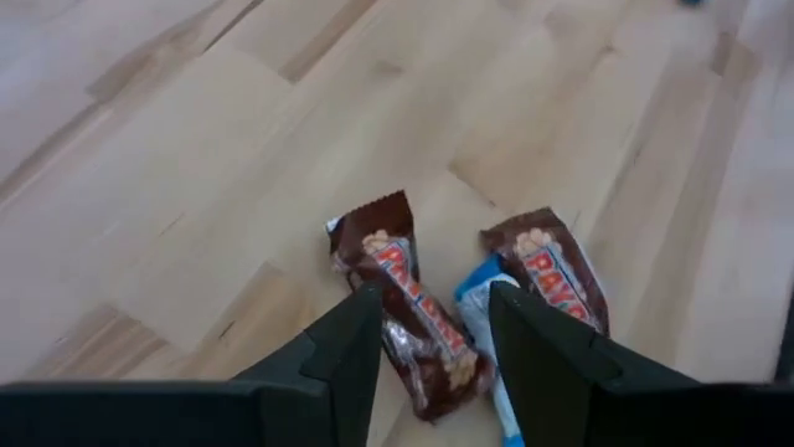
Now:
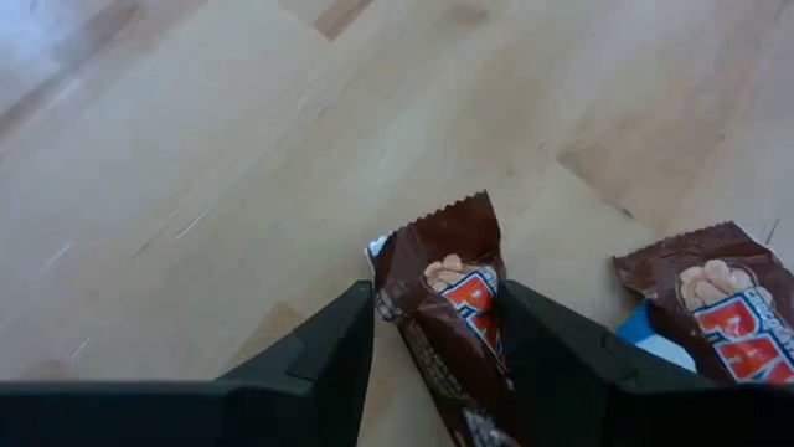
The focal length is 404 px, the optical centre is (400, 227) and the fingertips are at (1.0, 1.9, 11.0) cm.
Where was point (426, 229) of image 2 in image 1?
[363, 214]
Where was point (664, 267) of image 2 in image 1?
[509, 234]
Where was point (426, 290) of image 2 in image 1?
[363, 252]
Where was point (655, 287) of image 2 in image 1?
[503, 246]
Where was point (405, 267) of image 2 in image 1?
[350, 238]
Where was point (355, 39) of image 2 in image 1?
[310, 84]
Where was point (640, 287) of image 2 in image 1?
[496, 246]
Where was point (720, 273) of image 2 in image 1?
[537, 235]
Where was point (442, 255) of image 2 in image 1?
[374, 230]
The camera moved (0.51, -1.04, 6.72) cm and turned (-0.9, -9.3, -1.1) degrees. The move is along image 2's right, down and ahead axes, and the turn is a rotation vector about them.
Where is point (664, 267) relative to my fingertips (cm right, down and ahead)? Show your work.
In image 1: (509, 234)
Lens distortion: small
With the camera's turn undone = (509, 234) rotated by (0.9, 9.3, 1.1) degrees = (583, 231)
Shift in x = 583 − 664 = -81 px
Pixels from centre = 583 − 400 = 183 px
Depth = (focal length × move right − pixels from centre × move ahead) ÷ shift = (404 × 0.51 − 183 × 6.72) ÷ (-81) = (206.04 − 1229.76) ÷ (-81) = -1023.72 ÷ (-81) = 12.6 cm
Right of the camera = (x − centre x) × depth ÷ focal length = (664 − 400) × 12.6 ÷ 404 = 8.2 cm
Down from the camera = (y − centre y) × depth ÷ focal length = (267 − 227) × 12.6 ÷ 404 = 1.2 cm
From the fingertips = (right, down, depth) − fingertips = (8.2, 1.2, 12.6) − (1.0, 1.9, 11.0) = (7.2, -0.7, 1.6) cm
Would closing now pinch that exact spot? no
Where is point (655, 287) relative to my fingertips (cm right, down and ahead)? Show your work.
In image 1: (503, 246)
Lens distortion: small
With the camera's turn undone = (503, 246) rotated by (0.9, 9.3, 1.1) degrees = (576, 243)
Shift in x = 576 − 655 = -79 px
Pixels from centre = 576 − 400 = 176 px
Depth = (focal length × move right − pixels from centre × move ahead) ÷ shift = (404 × 0.51 − 176 × 6.72) ÷ (-79) = (206.04 − 1182.72) ÷ (-79) = -976.68 ÷ (-79) = 12.4 cm
Right of the camera = (x − centre x) × depth ÷ focal length = (655 − 400) × 12.4 ÷ 404 = 7.8 cm
Down from the camera = (y − centre y) × depth ÷ focal length = (287 − 227) × 12.4 ÷ 404 = 1.8 cm
From the fingertips = (right, down, depth) − fingertips = (7.8, 1.8, 12.4) − (1.0, 1.9, 11.0) = (6.8, -0.1, 1.4) cm
Would closing now pinch that exact spot? no
